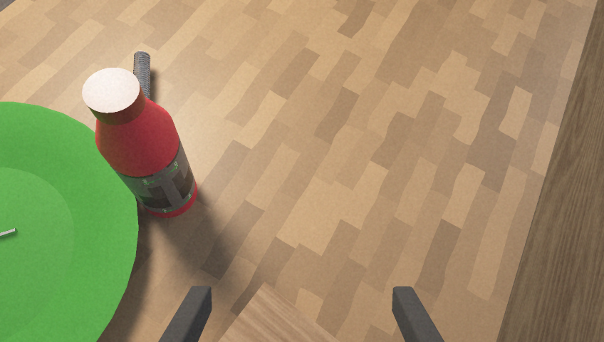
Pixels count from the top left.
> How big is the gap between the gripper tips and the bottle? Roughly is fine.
about 17 centimeters
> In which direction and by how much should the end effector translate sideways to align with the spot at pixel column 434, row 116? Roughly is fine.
right by 14 centimeters
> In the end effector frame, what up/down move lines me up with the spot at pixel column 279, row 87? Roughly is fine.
up by 7 centimeters
